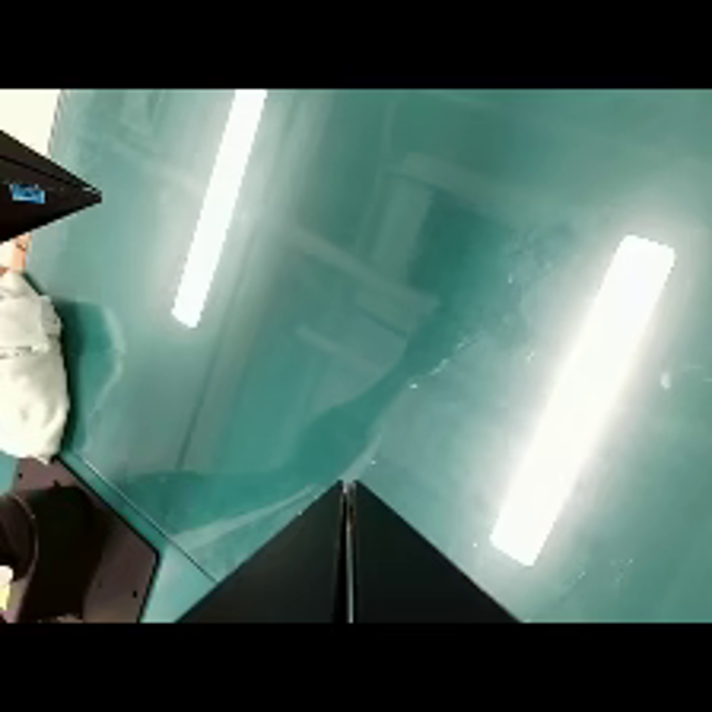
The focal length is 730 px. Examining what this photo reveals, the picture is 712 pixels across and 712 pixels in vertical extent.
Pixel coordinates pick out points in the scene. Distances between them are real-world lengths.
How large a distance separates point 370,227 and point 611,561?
0.290 metres

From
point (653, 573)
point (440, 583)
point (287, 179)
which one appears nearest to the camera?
point (440, 583)

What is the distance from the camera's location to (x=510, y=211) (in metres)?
0.484

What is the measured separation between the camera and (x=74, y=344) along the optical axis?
2.671 ft

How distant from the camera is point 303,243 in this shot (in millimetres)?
598

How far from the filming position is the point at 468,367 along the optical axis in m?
0.507

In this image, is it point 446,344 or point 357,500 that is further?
point 446,344

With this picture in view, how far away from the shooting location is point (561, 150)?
46.2 cm

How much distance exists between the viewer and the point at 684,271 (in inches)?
16.48

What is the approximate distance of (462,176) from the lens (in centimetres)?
50.5

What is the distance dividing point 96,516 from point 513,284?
517mm

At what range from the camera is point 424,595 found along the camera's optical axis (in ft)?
0.361

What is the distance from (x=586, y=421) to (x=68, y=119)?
25.67 inches

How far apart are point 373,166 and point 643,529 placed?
0.317 m

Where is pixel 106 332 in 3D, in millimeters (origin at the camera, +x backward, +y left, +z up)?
(-776, 216, 67)

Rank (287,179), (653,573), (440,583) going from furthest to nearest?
(287,179) > (653,573) > (440,583)

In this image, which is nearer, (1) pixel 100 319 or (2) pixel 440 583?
(2) pixel 440 583

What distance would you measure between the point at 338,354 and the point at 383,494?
115mm

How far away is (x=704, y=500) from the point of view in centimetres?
41.5

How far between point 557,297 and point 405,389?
0.128 metres

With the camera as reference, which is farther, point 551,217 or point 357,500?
point 551,217

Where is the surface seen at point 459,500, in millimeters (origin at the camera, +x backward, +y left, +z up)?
(-513, -106, -74)

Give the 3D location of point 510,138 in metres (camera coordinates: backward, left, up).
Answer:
(-0.483, -0.133, 0.170)
